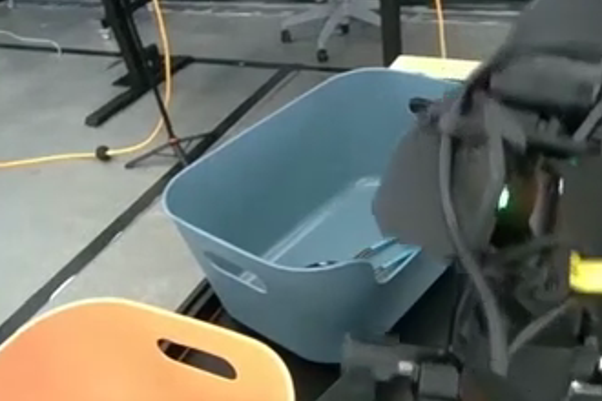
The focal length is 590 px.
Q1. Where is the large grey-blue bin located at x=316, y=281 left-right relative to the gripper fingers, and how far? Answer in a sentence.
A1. Laterally, the large grey-blue bin lies away from the gripper tips by 40 mm left.

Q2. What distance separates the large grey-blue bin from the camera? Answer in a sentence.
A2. The scene depth at the large grey-blue bin is 389 mm.

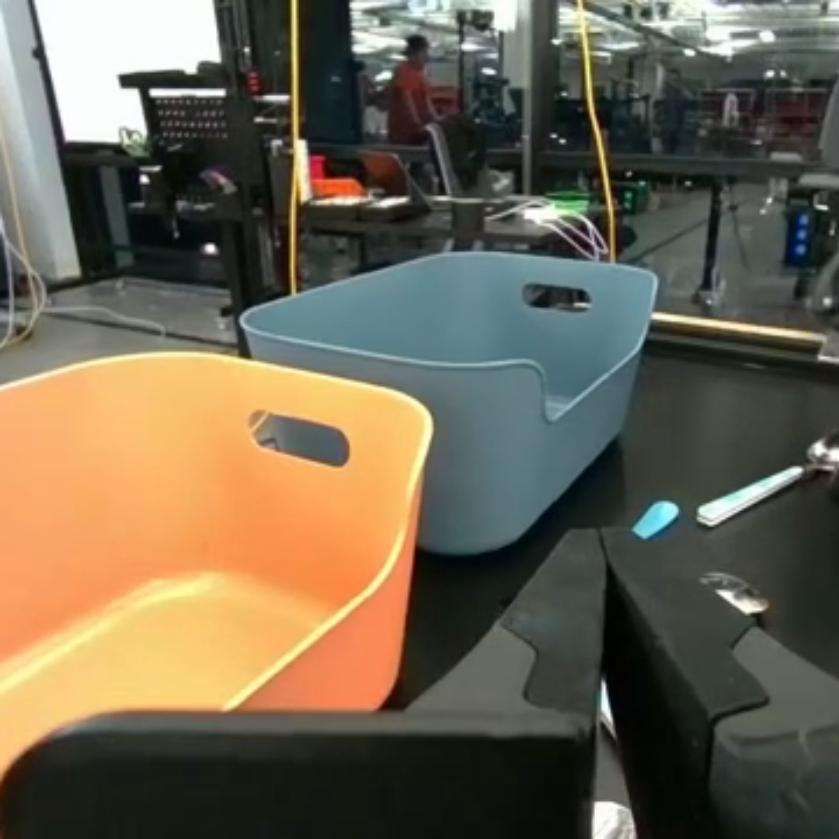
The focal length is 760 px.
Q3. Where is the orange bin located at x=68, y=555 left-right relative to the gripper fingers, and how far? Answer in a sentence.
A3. Laterally, the orange bin located at x=68, y=555 lies away from the gripper tips by 217 mm left.

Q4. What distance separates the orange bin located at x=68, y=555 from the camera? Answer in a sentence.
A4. The scene depth at the orange bin located at x=68, y=555 is 340 mm.

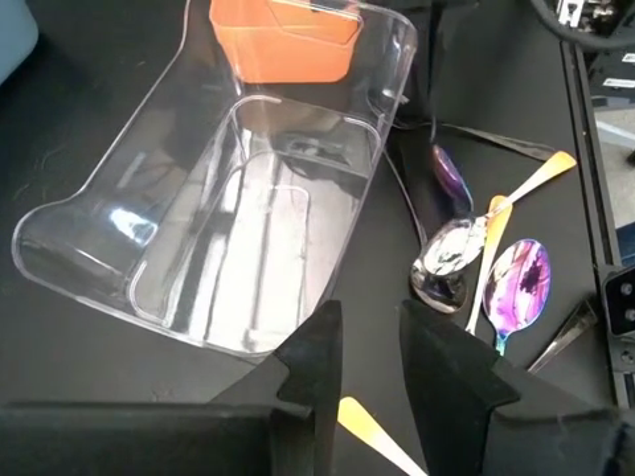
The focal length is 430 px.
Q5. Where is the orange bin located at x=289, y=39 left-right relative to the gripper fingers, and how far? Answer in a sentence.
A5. Laterally, the orange bin lies away from the gripper tips by 46 mm left.

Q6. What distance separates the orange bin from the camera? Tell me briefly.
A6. The scene depth at the orange bin is 370 mm.

